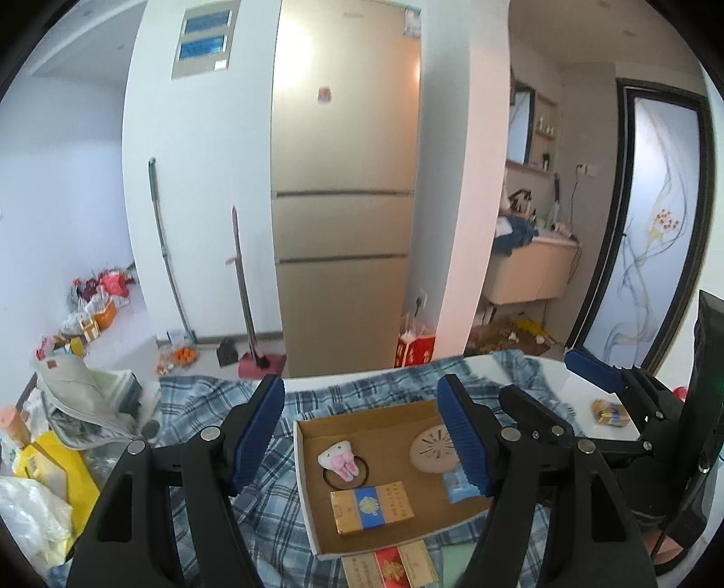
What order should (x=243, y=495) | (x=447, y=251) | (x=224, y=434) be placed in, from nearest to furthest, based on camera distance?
(x=224, y=434)
(x=243, y=495)
(x=447, y=251)

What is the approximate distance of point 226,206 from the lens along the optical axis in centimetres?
127.1

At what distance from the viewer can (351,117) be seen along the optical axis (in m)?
0.79

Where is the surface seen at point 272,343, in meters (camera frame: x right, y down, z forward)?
(-0.560, 0.240, 1.673)

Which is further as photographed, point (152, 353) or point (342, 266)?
point (152, 353)

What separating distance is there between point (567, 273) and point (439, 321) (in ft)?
3.35

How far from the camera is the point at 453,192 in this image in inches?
45.19

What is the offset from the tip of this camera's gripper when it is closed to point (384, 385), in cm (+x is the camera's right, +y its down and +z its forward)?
(3.8, 9.9, 32.1)

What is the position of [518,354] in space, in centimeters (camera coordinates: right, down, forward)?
(32.3, 10.2, 50.4)

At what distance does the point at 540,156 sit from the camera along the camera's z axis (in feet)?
4.90

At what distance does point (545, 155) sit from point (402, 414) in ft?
6.95

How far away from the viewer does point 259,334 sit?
5.497 ft

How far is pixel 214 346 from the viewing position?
161.2cm

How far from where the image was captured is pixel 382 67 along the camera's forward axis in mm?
706

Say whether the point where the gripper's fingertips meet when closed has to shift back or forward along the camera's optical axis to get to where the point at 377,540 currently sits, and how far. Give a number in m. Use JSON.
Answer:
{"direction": "forward", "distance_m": 0.093}

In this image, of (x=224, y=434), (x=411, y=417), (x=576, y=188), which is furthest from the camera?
(x=576, y=188)

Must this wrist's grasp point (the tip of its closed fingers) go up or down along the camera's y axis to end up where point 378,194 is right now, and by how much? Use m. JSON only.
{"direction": "up", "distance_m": 0.433}

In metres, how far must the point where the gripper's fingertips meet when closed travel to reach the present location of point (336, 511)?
0.22

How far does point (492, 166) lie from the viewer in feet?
3.46

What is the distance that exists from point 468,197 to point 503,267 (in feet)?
1.50

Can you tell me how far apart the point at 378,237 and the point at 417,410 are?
2.528 feet

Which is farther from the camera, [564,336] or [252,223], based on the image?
[564,336]

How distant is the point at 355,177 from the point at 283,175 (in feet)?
0.81

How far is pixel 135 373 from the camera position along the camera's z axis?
50.54 inches

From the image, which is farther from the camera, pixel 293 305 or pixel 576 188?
pixel 576 188

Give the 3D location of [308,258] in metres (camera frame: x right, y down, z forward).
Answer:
(-0.197, -0.171, 1.009)

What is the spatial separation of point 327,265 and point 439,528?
3.034ft
